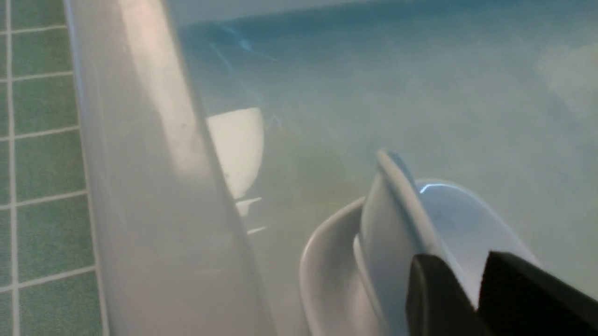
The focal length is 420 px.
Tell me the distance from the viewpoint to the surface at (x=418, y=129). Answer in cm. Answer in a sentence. The image puts the surface at (x=418, y=129) at a depth of 30.0 cm.
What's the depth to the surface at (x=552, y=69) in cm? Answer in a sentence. The camera's distance to the surface at (x=552, y=69) comes out to 35.3 cm.
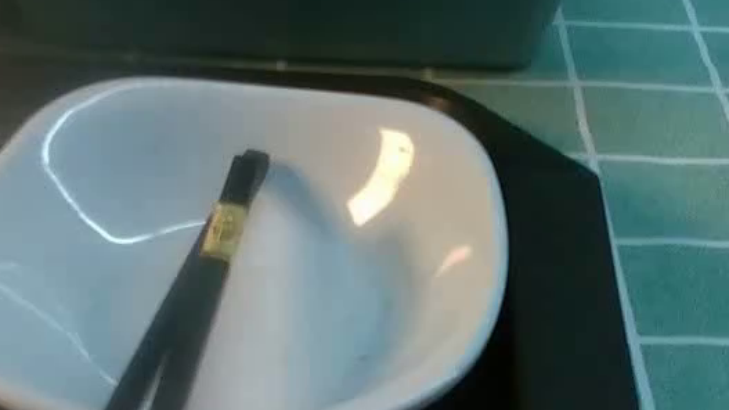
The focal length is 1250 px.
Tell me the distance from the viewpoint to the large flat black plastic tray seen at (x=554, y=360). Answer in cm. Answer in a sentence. The image puts the large flat black plastic tray seen at (x=554, y=360) at a depth of 27.0 cm.
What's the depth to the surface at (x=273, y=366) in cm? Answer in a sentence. The camera's distance to the surface at (x=273, y=366) comes out to 29.4 cm.
